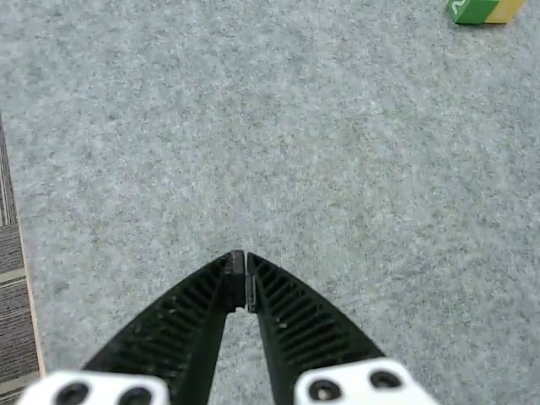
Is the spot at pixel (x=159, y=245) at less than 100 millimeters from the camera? no
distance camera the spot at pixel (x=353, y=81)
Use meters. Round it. 0.31
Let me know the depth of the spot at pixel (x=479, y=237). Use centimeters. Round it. 26
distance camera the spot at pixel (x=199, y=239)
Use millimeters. 256
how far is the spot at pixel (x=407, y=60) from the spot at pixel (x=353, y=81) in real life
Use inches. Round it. 2
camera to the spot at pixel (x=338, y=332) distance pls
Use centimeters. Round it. 9
